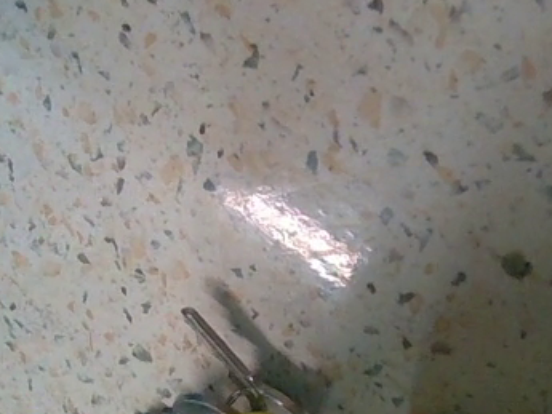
(1) distance from camera to pixel (133, 221), in meters? Number only.
Solution: 0.110
(2) Between pixel (48, 381) and pixel (477, 192), which is further from where the shot was taken?
Solution: pixel (48, 381)
(3) Which is farther from the spot the photo was taken from, pixel (380, 59) or pixel (48, 77)?
Solution: pixel (48, 77)
(4) What's the distance to pixel (487, 162) from the camera position, in meters? Number only.
Solution: 0.075
(5) From where this photo was taken, how far away is pixel (58, 88), in meters? Number only.
Solution: 0.113
